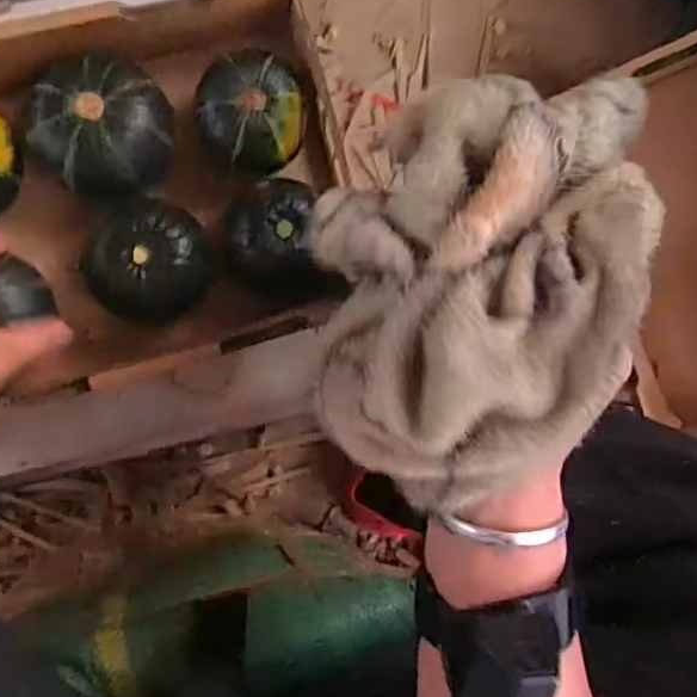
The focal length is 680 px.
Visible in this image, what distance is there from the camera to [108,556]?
591 millimetres

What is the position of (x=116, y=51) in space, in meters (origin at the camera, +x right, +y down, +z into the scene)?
(-0.147, -0.187, 0.442)

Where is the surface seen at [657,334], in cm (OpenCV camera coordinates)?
(34.9, -1.5, 76.6)

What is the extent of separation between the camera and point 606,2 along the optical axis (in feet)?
2.083

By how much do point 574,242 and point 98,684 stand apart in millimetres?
382

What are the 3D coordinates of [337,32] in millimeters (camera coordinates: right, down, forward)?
(-10, -274, 603)

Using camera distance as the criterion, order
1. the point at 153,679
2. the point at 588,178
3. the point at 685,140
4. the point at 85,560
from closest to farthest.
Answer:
1. the point at 588,178
2. the point at 153,679
3. the point at 85,560
4. the point at 685,140

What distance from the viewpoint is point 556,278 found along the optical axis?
0.233 m

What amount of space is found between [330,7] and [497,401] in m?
0.496

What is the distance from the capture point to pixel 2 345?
392 millimetres

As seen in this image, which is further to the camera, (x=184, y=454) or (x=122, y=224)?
(x=184, y=454)

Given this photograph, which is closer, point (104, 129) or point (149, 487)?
point (104, 129)

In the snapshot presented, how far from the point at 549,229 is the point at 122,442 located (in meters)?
0.374

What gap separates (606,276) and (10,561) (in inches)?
22.09

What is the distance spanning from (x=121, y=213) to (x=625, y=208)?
318 mm

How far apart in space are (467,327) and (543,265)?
39 millimetres

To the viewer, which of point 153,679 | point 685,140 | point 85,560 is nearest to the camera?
point 153,679

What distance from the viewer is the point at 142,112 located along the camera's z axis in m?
0.449

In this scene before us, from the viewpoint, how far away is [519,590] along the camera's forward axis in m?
0.272

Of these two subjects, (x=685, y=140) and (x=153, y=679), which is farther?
(x=685, y=140)

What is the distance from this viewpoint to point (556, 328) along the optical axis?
0.235 m

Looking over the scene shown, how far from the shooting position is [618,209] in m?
0.235

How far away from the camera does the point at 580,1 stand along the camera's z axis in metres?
0.640
